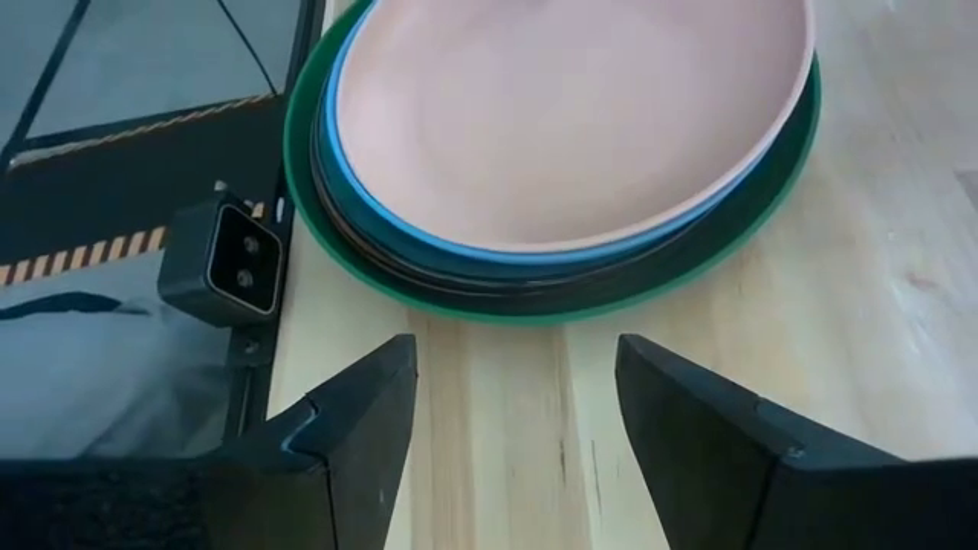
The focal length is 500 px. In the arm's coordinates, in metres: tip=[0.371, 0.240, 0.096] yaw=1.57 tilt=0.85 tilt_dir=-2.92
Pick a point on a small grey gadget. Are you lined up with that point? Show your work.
Small grey gadget: pixel (222, 260)
Going straight down, the gripper lands at: (574, 427)
Offset right in the picture ~ -0.140 m
Offset up in the picture ~ 0.065 m
Picture right, in the arm's axes = (cos(yaw), sin(yaw)) = (cos(1.57), sin(1.57)) = (0.001, 1.000)
Picture up, in the arm's axes = (-sin(yaw), cos(yaw)) = (-1.000, 0.001)
Move = offset right * picture right + offset up * picture up = -0.140 * (0.001, 1.000) + 0.065 * (-1.000, 0.001) = (-0.065, -0.140) m
Target = tip + move = (0.371, 0.240) + (-0.065, -0.140) = (0.306, 0.100) m
Length of the move = sqrt((-0.065)**2 + (-0.140)**2) = 0.154 m
Lined up (within 0.02 m)? 0.154 >= 0.02, so no
